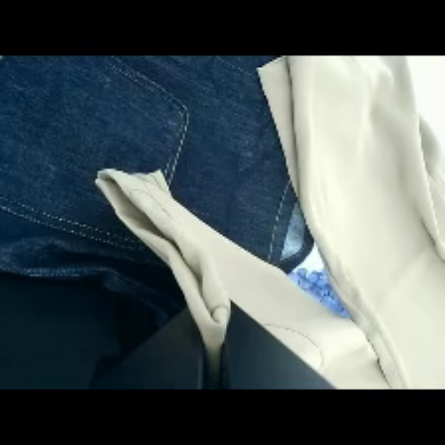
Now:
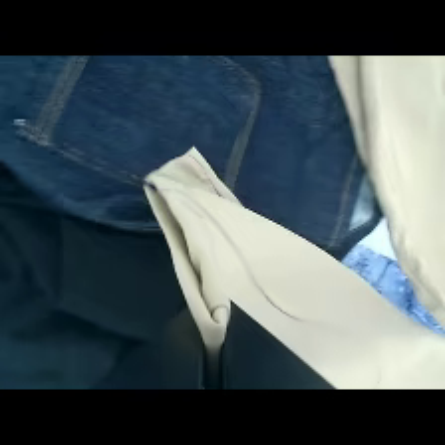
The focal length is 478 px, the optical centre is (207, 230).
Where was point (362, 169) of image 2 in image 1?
[293, 199]
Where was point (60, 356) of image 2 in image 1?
out of view
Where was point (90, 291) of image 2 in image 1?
out of view
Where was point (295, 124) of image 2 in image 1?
[225, 152]
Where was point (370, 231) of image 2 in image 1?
[303, 259]
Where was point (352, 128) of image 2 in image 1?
[282, 156]
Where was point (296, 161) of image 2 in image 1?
[227, 191]
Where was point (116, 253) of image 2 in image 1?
[29, 299]
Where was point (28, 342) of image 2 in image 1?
out of view
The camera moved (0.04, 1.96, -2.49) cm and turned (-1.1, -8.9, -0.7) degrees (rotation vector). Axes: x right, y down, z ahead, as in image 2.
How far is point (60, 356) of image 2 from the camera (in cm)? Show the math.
Same point in image 1: out of view, so can't triangulate
Estimated depth ≈ 31.0 cm
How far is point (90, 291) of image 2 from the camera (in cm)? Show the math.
Same point in image 1: out of view, so can't triangulate
Estimated depth ≈ 32.1 cm
